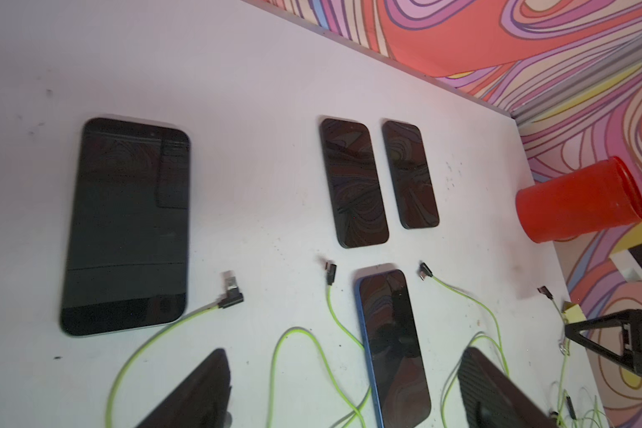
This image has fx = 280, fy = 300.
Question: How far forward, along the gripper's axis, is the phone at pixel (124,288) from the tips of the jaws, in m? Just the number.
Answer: 0.088

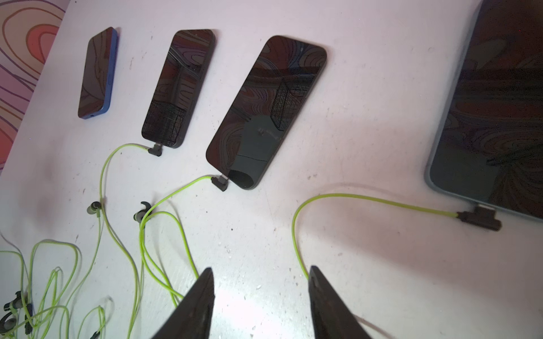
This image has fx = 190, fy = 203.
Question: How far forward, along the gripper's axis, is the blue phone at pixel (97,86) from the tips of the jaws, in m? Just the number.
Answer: 0.278

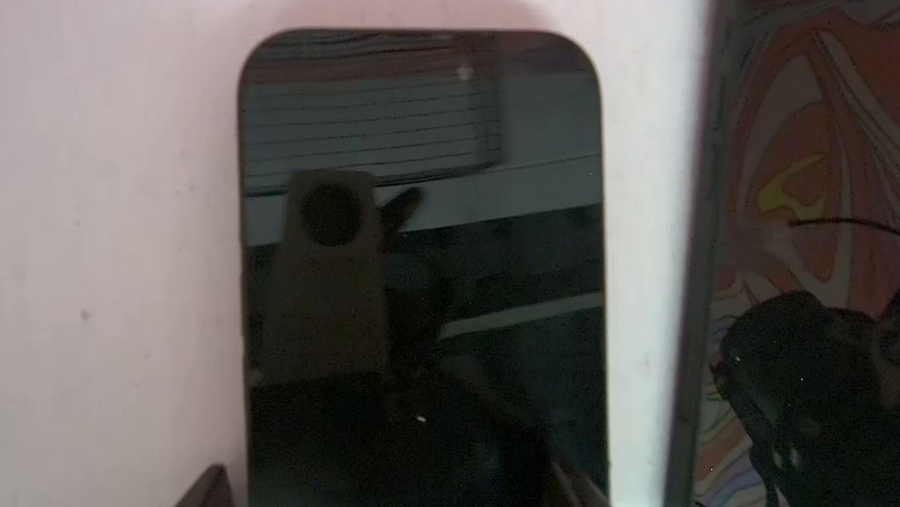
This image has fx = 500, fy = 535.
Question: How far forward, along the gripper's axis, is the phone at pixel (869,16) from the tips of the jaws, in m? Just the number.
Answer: 0.053

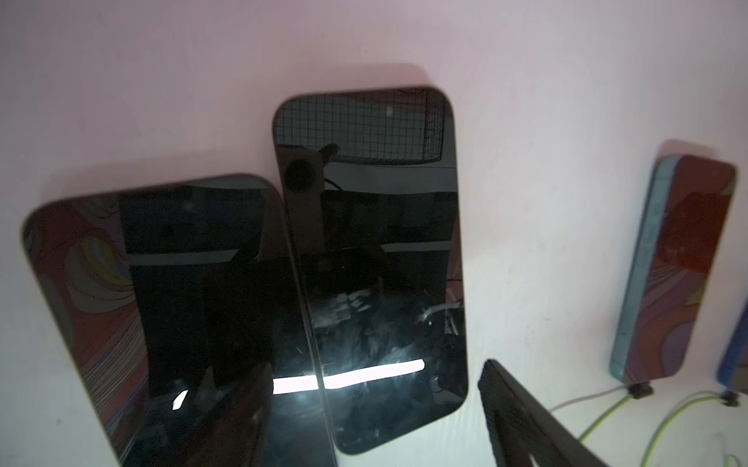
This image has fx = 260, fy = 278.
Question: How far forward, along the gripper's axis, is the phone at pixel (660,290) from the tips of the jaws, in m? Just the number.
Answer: 0.077

